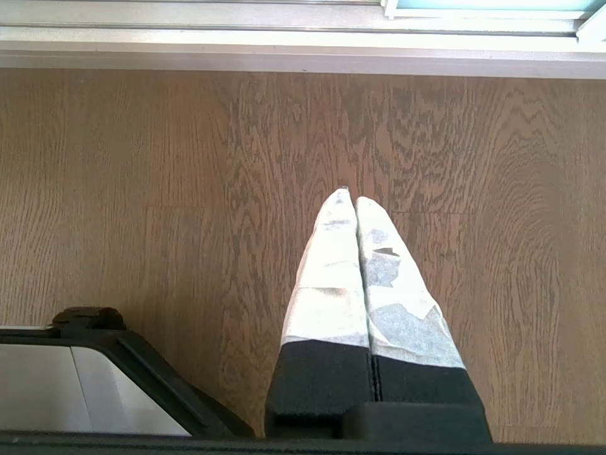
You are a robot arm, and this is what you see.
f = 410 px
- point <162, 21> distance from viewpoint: 58.5 cm.
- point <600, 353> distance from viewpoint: 60.9 cm.
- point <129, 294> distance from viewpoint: 63.7 cm.
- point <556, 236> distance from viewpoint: 61.4 cm.
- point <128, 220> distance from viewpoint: 64.4 cm.
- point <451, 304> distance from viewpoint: 61.5 cm.
